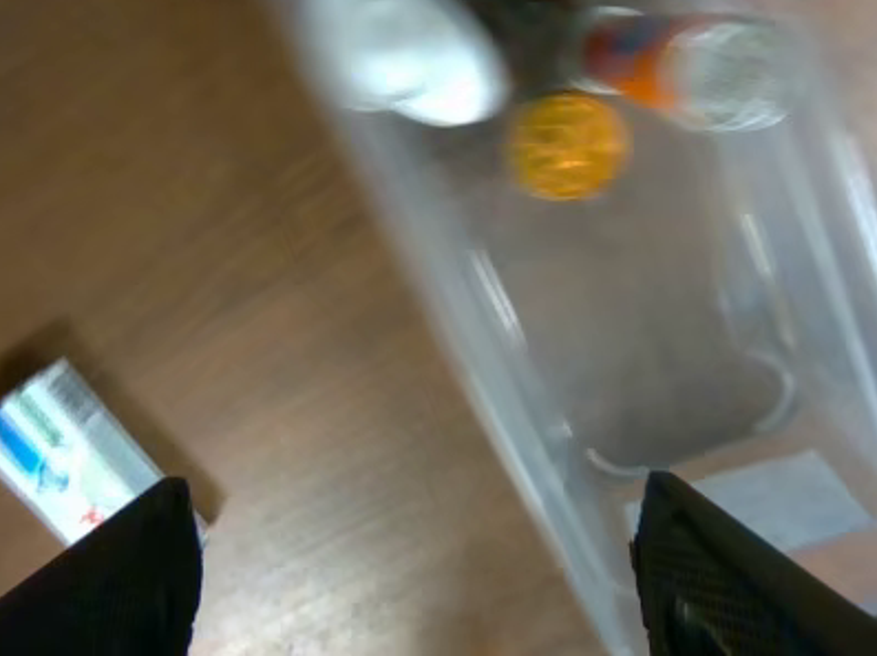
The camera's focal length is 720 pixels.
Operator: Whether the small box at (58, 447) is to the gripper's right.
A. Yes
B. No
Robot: B.
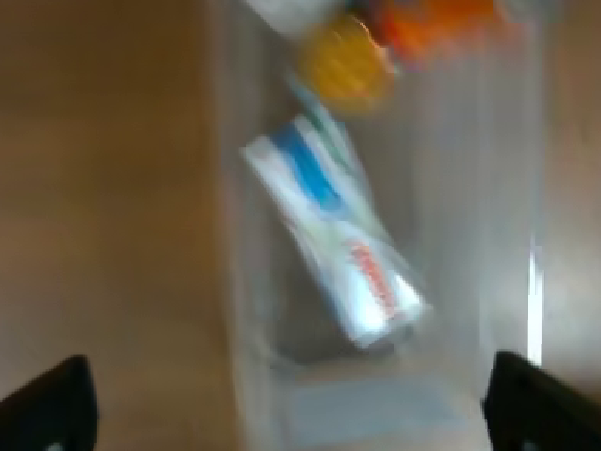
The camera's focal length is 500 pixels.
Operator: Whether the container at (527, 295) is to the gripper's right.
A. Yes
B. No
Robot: A.
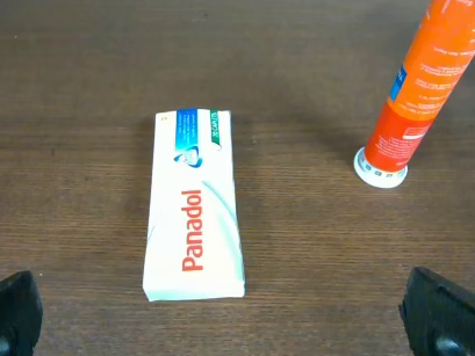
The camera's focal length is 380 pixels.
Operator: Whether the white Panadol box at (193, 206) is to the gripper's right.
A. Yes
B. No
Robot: B.
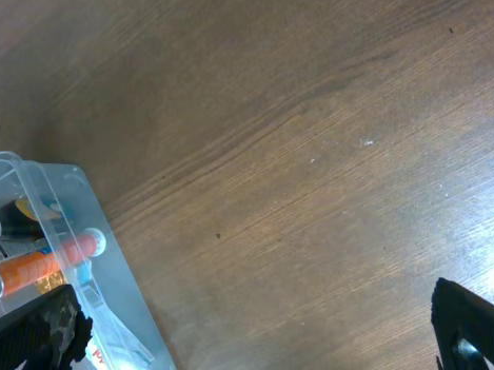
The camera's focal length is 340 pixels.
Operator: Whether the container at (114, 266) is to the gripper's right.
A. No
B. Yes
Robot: A.
